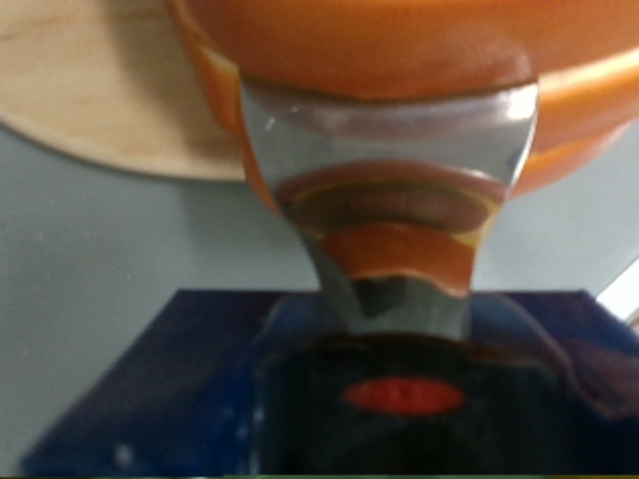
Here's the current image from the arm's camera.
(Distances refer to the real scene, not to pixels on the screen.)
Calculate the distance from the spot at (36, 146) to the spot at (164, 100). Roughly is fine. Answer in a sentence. A string stretched from the spot at (36, 146) to the spot at (164, 100) would measure 36 mm.
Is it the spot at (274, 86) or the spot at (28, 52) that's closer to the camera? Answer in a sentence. Between the spot at (274, 86) and the spot at (28, 52), the one more in the foreground is the spot at (274, 86).
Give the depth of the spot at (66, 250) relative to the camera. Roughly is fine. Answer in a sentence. The spot at (66, 250) has a depth from the camera of 140 mm.
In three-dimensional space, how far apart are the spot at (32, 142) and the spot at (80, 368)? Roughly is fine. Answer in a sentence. The spot at (80, 368) lies at a distance from the spot at (32, 142) of about 54 mm.
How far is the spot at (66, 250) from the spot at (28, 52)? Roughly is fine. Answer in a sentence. distance from the spot at (66, 250) to the spot at (28, 52) is roughly 44 mm
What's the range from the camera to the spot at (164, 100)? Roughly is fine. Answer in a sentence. In this image, the depth of the spot at (164, 100) is roughly 131 mm.
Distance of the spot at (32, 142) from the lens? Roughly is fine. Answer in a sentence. Along the camera's viewing axis, the spot at (32, 142) is 144 mm out.
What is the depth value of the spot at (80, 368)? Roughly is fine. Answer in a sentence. Looking through the camera, the spot at (80, 368) is about 135 mm away.
